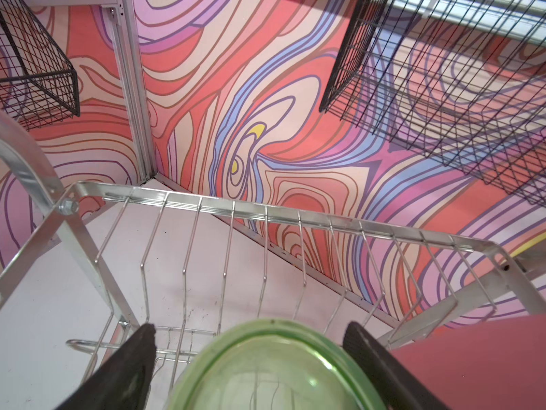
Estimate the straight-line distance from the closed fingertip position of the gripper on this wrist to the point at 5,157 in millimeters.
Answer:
135

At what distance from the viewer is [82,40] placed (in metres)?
0.368

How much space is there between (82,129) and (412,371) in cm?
60.3

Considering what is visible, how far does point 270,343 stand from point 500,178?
394 millimetres

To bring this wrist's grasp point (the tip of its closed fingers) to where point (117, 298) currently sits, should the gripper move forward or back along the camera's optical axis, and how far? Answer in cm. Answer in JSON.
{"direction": "forward", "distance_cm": 11.7}

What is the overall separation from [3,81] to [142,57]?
1.056 ft

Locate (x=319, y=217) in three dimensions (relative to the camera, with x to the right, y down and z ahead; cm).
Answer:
(3.3, 0.8, 17.3)

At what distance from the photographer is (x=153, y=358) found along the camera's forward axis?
0.088 m

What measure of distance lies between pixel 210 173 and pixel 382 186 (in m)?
0.371

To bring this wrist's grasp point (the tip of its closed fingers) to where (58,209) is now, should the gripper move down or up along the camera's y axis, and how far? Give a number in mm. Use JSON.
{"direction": "up", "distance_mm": 47}

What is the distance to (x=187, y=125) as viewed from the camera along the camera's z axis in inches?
19.87

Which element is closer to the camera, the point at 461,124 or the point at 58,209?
the point at 58,209

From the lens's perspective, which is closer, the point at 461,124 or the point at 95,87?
the point at 461,124

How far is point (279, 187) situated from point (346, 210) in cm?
13.8

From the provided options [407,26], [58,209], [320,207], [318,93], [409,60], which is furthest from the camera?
[320,207]

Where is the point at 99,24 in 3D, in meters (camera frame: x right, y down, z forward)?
(-0.318, -0.310, 0.382)

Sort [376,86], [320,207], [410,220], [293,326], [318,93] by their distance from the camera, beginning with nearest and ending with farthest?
1. [293,326]
2. [376,86]
3. [318,93]
4. [410,220]
5. [320,207]

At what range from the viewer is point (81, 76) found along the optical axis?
1.280 feet

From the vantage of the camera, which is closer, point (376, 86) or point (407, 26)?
point (407, 26)

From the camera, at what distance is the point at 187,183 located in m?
0.608

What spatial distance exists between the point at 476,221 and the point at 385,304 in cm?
24.1

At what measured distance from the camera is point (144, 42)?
1.412 feet

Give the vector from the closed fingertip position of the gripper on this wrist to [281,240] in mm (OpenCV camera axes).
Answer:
(28, 30, 469)

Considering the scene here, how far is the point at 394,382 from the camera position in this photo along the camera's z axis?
0.068 m

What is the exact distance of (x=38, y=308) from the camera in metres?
0.344

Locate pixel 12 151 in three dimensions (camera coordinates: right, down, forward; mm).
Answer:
(-122, -24, 92)

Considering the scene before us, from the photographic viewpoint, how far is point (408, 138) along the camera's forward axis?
0.349m
